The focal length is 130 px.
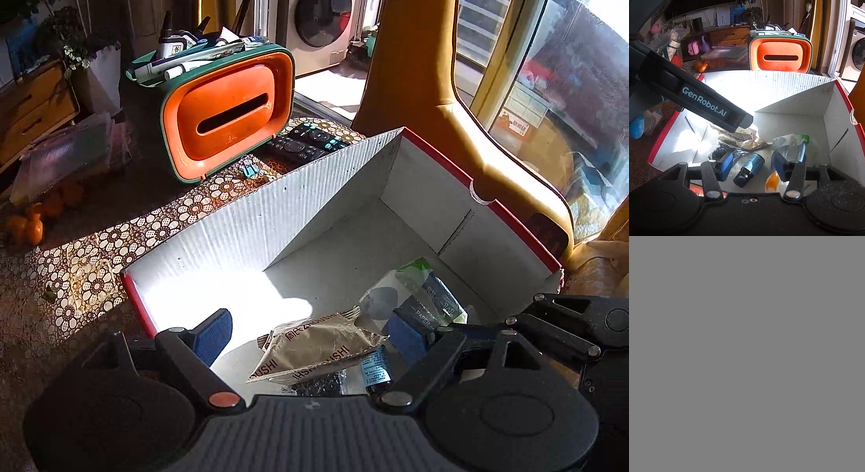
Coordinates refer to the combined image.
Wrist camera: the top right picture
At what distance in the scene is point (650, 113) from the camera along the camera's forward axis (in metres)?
0.315

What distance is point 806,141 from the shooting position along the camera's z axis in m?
0.196

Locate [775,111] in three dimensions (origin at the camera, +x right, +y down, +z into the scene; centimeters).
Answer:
(6.5, -1.5, 30.9)

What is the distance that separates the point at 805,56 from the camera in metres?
0.347

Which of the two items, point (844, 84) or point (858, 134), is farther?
point (844, 84)

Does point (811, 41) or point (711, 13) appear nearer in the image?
point (811, 41)

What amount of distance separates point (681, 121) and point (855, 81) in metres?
1.986

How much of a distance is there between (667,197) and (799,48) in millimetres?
413

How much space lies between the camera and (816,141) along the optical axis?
0.251 meters

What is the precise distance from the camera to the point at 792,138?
208mm

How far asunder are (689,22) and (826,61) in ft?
6.429

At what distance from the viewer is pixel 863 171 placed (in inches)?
4.36

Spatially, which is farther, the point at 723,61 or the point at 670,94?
the point at 723,61

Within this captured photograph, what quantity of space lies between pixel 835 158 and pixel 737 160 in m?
0.181

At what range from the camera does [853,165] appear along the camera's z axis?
137mm

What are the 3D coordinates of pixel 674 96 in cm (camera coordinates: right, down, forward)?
(-5.0, -1.5, 8.2)

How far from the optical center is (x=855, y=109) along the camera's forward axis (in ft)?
1.372
